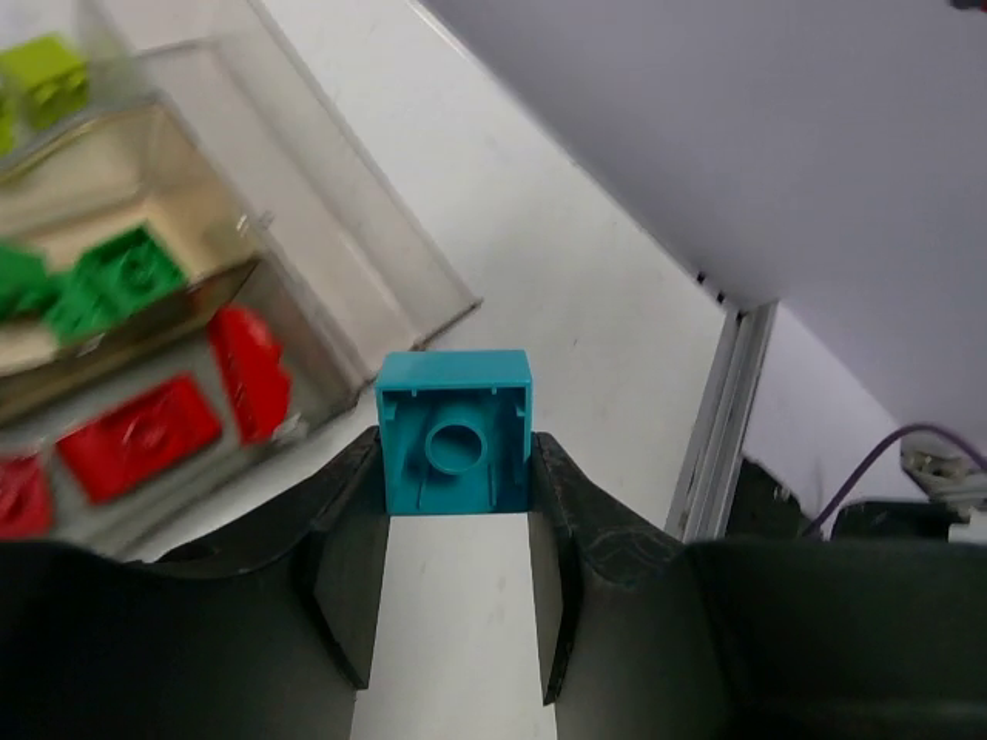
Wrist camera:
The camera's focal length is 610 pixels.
> When you look at this photo, can you tell me which of the two, the cyan lego at (455, 424) or the metal rail at (727, 407), is positioned farther away from the camera that took it?
The metal rail
> How far does the cyan lego at (455, 424) sit from the metal rail at (727, 407), in inches? No need to be exact.
18 inches
